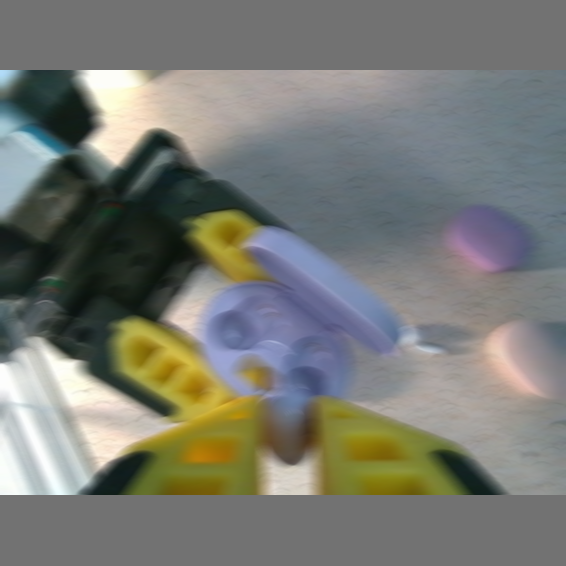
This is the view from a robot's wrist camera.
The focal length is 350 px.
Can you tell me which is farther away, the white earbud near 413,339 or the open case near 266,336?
The white earbud is farther.
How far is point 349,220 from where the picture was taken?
It's 31.9 centimetres away.
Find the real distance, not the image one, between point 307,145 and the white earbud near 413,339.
The distance is about 21.4 centimetres.
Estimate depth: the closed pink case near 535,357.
Its depth is about 23.8 centimetres.
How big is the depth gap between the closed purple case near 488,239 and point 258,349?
The closed purple case near 488,239 is farther by 14.2 centimetres.
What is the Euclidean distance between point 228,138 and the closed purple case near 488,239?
~27.2 centimetres
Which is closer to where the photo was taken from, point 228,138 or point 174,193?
Point 174,193 is closer.
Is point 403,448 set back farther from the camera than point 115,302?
No
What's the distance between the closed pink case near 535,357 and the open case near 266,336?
It's about 21.6 centimetres.
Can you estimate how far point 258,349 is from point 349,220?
I'd say 22.4 centimetres.
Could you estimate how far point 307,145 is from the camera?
Looks like 34.9 centimetres.
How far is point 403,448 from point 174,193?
11.6 centimetres
